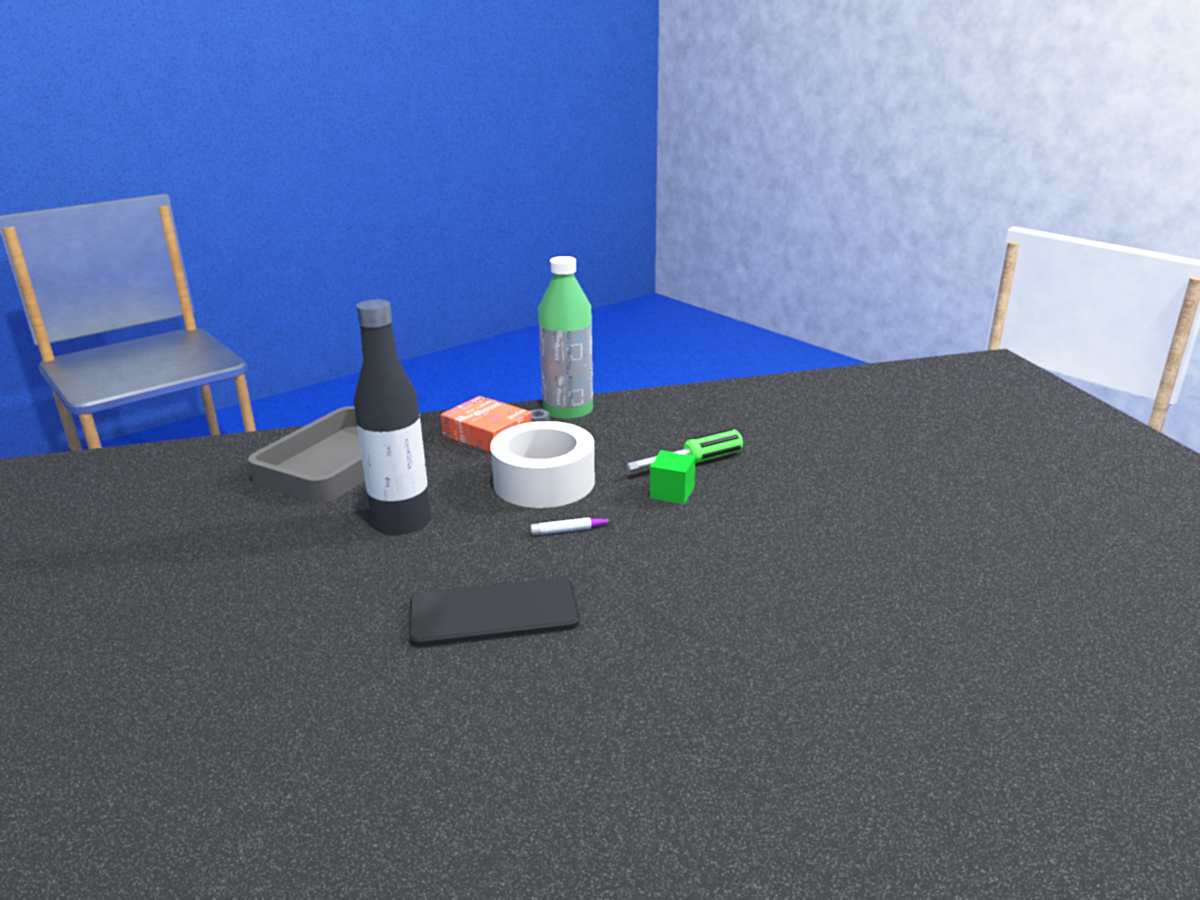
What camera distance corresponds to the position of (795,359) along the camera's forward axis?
3.667m

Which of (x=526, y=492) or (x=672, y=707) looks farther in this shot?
(x=526, y=492)

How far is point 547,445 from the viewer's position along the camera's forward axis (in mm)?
1031

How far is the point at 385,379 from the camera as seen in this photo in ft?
2.791

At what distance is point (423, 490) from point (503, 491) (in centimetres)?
9.3

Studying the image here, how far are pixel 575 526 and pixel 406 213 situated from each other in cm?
286.7

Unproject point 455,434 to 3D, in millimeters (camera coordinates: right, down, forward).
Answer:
(-175, -19, 1103)

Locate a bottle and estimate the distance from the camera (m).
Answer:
[389, 429], 0.863 m

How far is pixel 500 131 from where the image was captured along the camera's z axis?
3.643 metres

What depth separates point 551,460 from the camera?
95.2 centimetres

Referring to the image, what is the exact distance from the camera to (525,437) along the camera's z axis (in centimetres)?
102.0

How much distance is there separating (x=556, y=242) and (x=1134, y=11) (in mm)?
2251

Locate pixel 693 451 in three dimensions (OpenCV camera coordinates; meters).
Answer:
(0.105, 0.002, 1.027)

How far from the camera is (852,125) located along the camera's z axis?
132.38 inches

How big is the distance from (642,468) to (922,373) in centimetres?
50.0

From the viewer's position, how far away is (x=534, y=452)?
3.389 feet

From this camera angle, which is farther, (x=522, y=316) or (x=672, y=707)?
(x=522, y=316)

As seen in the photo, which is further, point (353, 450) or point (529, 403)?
point (529, 403)
